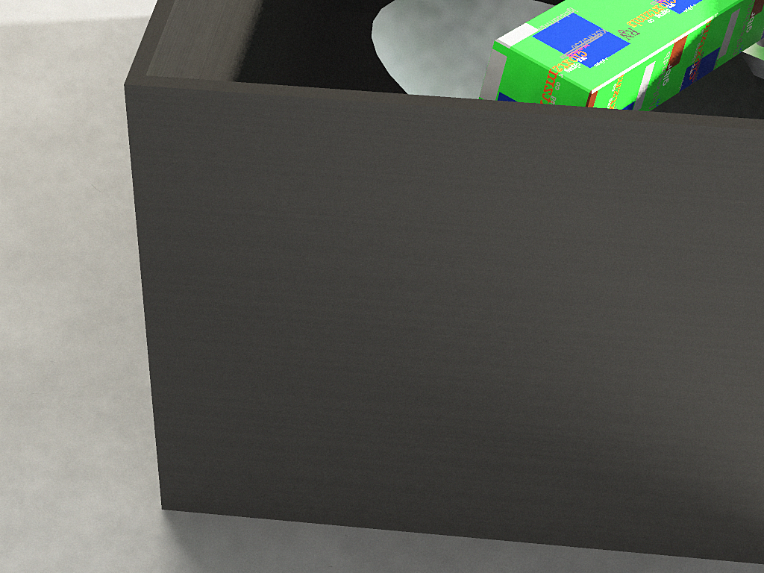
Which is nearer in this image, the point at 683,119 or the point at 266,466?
the point at 683,119

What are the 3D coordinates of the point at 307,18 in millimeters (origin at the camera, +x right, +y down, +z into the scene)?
(-38, -135, 1547)

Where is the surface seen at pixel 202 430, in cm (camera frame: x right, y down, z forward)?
(-7.5, 6.0, 129.1)

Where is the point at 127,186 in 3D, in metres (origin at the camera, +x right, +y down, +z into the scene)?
(-0.125, -0.049, 1.510)

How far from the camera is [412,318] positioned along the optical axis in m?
1.24

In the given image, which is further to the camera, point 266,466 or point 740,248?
point 266,466

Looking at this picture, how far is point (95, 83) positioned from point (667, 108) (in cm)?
33.0

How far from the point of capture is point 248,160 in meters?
1.20

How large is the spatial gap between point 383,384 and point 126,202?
0.925ft

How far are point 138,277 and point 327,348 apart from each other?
0.22 meters

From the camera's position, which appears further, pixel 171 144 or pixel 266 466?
pixel 266 466

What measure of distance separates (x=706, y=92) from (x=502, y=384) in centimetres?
21.9

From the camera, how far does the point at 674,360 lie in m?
1.23

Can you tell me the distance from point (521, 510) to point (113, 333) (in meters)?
0.23

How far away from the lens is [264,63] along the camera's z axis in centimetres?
144.1

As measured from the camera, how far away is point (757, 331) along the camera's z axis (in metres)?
1.21

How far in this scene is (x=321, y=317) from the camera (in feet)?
4.08

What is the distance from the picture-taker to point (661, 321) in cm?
121.7

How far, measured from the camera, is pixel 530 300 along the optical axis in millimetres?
1221

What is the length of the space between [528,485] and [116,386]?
8.42 inches

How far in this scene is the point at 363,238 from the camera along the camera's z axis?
1.22m
